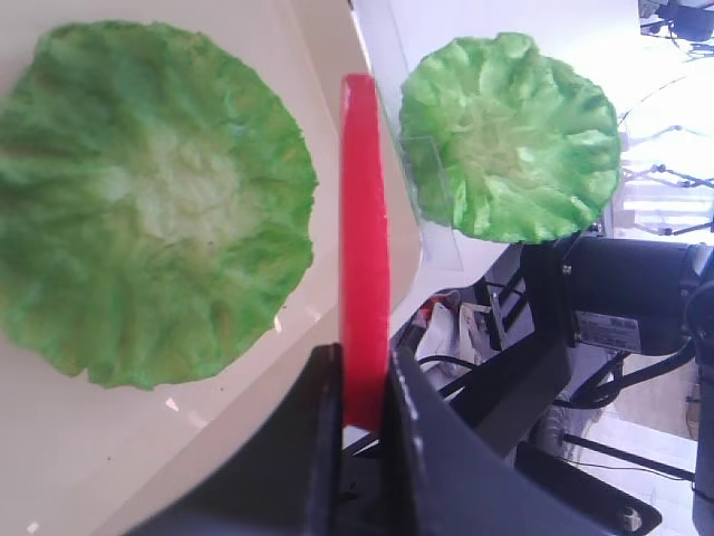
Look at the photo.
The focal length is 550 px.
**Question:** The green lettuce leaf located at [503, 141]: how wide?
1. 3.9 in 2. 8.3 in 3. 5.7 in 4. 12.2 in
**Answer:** 1

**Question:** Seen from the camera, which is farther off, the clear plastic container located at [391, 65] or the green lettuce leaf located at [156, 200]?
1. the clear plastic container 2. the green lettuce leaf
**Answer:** 1

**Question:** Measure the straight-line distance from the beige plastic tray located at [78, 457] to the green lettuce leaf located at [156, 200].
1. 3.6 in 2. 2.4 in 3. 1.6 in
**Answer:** 1

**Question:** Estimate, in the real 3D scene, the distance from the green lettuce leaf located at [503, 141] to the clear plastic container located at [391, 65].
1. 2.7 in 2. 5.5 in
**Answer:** 1

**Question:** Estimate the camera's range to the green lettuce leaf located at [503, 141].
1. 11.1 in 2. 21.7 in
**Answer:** 1

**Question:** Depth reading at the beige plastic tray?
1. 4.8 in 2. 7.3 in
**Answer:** 2

